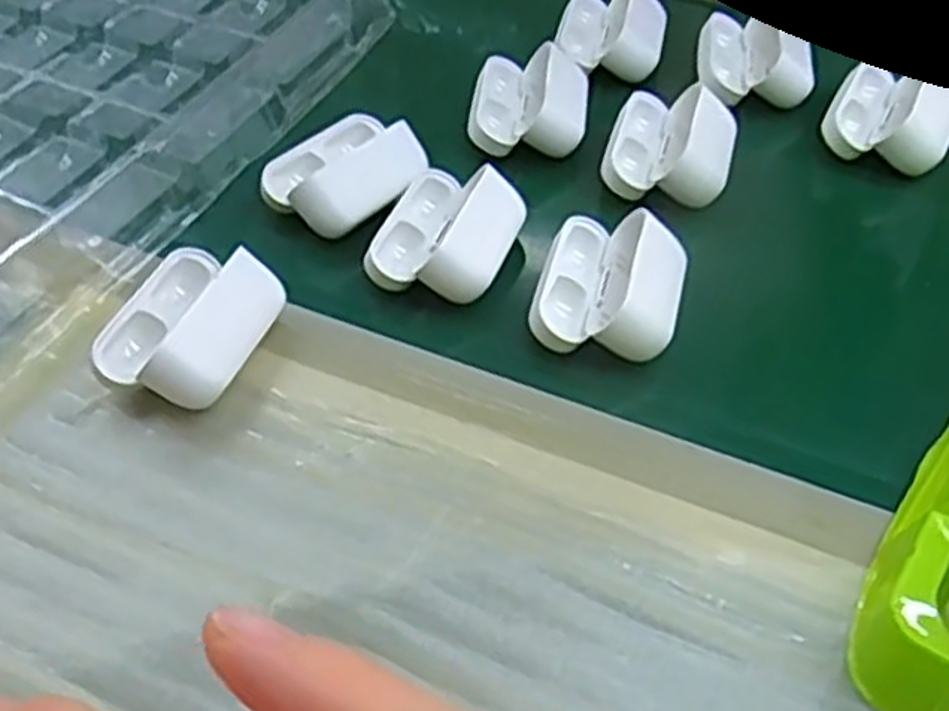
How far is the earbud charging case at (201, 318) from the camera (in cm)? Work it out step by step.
Edge pixels: (240, 247), (128, 386)
True size ≈ 6.6 cm
Apparent size = √((240 - 128)² + (386 - 247)²) = 179 px
Focal length ≈ 980 px
Depth = focal length · true size / apparent size = 980 · 6.6 / 179 = 36.1 cm
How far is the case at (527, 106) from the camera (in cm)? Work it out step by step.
Edge pixels: (471, 100), (587, 99)
True size ≈ 5.5 cm
Apparent size = √((587 - 471)² + (100 - 99)²) = 116 px
Depth = focal length · true size / apparent size = 980 · 5.5 / 116 = 46.5 cm
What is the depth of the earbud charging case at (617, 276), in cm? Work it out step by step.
Edge pixels: (536, 286), (683, 286)
True size ≈ 5.7 cm
Apparent size = 683 - 536 = 147 px
Depth = focal length · true size / apparent size = 980 · 5.7 / 147 = 38.0 cm
